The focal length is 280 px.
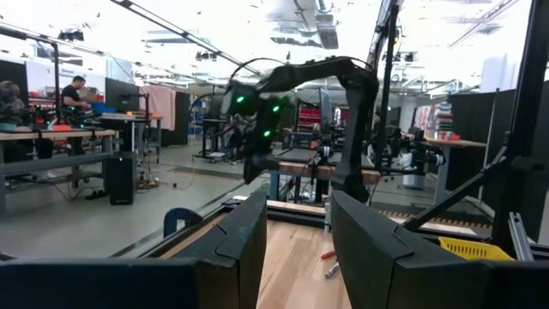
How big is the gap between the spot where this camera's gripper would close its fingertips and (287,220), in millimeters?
714

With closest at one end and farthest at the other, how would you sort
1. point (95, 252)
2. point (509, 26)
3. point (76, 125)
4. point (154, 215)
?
point (95, 252) → point (154, 215) → point (76, 125) → point (509, 26)

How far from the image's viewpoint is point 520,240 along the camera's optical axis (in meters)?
0.61

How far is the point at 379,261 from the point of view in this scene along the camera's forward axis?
0.218 ft

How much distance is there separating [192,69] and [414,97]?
4.29m

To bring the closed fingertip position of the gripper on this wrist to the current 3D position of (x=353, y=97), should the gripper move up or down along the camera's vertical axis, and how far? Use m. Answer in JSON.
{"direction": "up", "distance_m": 0.175}

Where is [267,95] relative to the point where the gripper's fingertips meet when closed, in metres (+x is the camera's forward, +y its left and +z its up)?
(0.488, 0.030, 0.150)

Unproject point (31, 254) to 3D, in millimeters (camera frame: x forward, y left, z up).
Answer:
(2156, 1919, -764)

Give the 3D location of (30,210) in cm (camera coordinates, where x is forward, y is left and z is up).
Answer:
(298.4, 266.8, -58.4)

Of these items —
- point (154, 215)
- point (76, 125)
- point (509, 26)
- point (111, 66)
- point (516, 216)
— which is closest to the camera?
point (516, 216)

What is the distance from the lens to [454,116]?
3.98m

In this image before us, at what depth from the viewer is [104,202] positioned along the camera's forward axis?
134.67 inches

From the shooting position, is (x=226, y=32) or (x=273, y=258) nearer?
(x=273, y=258)

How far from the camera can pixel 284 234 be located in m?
0.72

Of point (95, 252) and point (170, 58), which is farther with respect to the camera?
point (170, 58)

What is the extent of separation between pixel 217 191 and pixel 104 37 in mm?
3567

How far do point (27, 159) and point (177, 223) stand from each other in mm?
3196

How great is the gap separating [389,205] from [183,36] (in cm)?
457.7

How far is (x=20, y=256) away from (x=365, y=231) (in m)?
2.95

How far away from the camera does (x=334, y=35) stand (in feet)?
15.88

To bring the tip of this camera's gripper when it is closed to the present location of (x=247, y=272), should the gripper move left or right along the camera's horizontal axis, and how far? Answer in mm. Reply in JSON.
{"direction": "left", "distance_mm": 17}

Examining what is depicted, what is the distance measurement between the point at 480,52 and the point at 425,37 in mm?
904

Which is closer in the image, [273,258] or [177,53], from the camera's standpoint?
[273,258]

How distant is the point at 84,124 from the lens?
350.1 cm

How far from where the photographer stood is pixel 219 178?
16.066ft

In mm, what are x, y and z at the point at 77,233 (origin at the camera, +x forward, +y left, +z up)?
(2540, 1834, -711)

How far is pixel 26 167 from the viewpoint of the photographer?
275.2 centimetres
